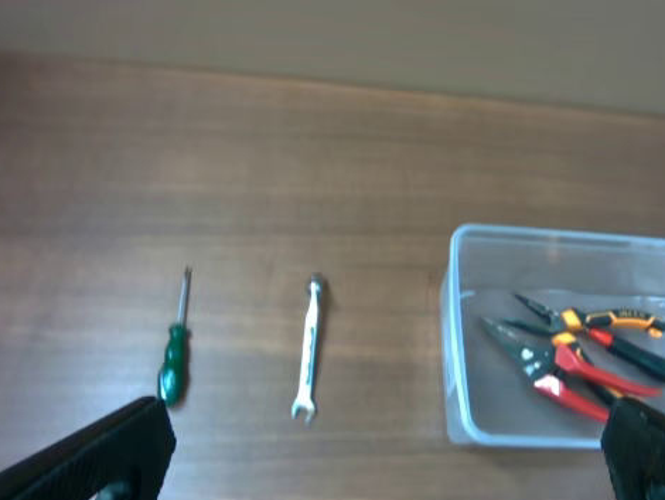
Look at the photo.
Prompt: In the camera image, which one lacks the other on its left side: the wrench at (303, 402) or the green-handled screwdriver at (174, 368)?
Response: the green-handled screwdriver

Prompt: Imagine arms parked at each side of the frame. Which arm, right or left, would need to stretch more to reach the green-handled screwdriver at (174, 368)?
Response: right

